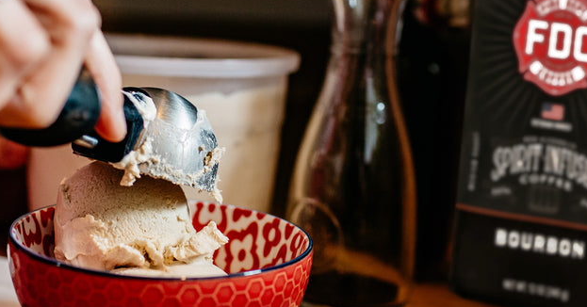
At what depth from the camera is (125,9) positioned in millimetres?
1056

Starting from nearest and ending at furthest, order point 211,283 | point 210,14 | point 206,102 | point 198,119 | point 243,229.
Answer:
point 211,283, point 198,119, point 243,229, point 206,102, point 210,14

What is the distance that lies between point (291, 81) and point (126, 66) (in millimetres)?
368

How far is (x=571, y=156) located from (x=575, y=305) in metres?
0.13

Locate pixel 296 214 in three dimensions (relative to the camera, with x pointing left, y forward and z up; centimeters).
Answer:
(0, 71, -6)

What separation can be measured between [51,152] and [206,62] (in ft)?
0.57

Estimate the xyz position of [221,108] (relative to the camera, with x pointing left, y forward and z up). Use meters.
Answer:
(0.07, 0.70, 0.04)

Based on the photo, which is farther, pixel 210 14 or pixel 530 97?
pixel 210 14

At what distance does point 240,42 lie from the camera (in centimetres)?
98

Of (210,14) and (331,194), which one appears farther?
(210,14)

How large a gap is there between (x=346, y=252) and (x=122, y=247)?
270mm

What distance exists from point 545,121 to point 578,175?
55mm

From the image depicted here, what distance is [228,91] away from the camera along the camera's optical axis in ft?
2.30

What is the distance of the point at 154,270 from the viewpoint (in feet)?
1.60

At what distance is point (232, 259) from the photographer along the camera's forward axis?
0.59 metres

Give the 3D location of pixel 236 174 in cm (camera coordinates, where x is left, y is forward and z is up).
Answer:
(6, 73, -2)

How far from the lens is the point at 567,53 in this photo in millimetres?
666

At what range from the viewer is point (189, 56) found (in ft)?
2.77

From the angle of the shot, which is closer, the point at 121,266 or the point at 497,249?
the point at 121,266

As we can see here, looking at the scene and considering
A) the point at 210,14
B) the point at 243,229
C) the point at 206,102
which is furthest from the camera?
the point at 210,14

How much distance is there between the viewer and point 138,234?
1.62 ft

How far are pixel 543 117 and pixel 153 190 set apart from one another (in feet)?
1.19

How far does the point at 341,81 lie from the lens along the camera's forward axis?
27.6 inches
